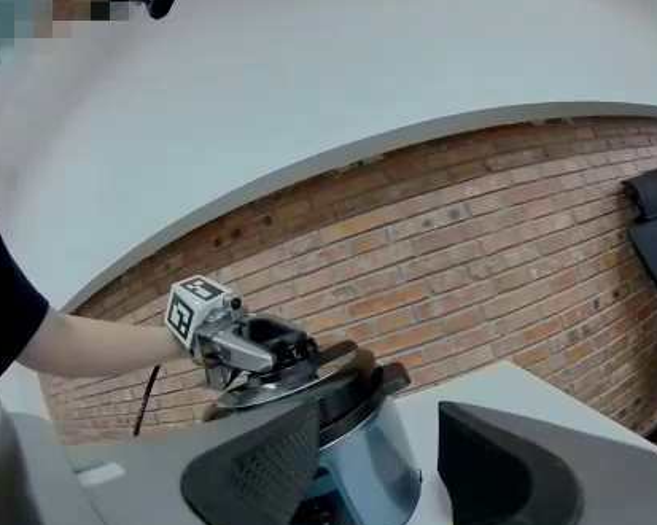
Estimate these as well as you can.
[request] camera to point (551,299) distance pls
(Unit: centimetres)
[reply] 51.5 cm
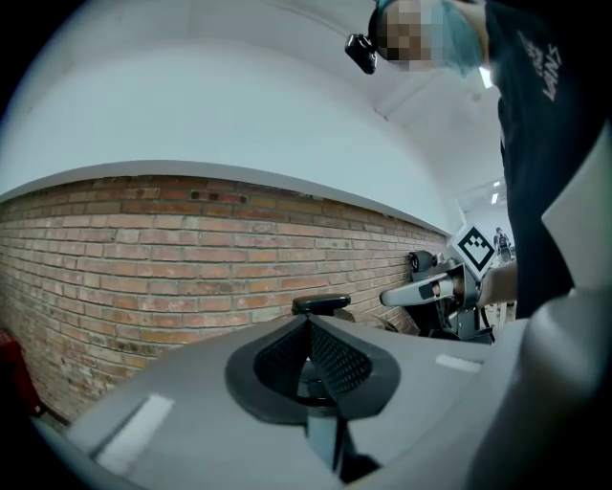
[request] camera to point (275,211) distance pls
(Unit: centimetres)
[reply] 61.1 cm
